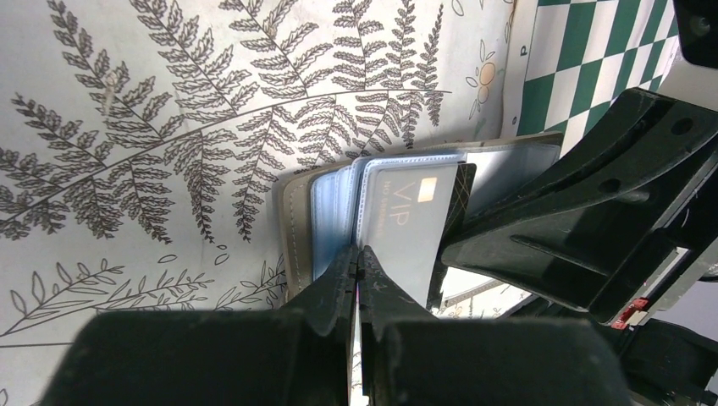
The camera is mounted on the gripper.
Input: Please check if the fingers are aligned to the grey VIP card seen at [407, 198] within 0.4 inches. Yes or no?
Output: No
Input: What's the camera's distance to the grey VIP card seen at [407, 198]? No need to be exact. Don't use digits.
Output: Six inches
